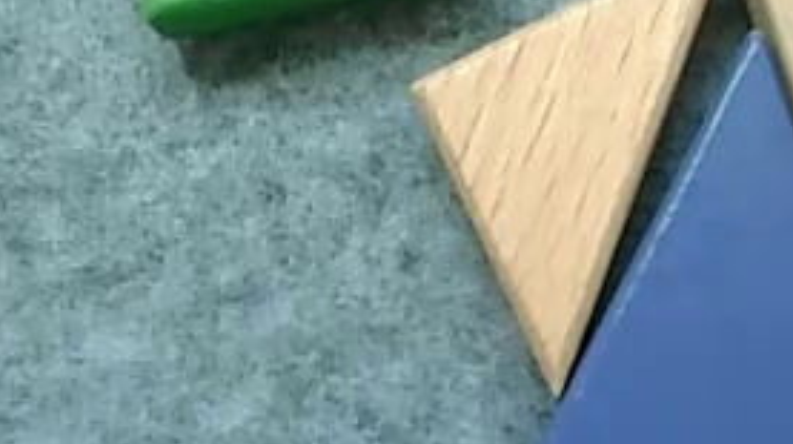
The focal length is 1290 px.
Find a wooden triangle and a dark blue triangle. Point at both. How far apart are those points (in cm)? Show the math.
Wooden triangle: at (576, 141), depth ~ 12.4 cm
Dark blue triangle: at (728, 388), depth ~ 12.0 cm
Difference in the image plane ~ 2.7 cm
Depth difference = 12.4 - 12.0 = 0.4 cm
Straight-line distance = sqrt(difference in the image plane**2 + depth difference**2) = sqrt(2.7**2 + 0.4**2) = 2.7 cm
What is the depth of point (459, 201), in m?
0.134
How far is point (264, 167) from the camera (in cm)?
13.7
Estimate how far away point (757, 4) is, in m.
0.125
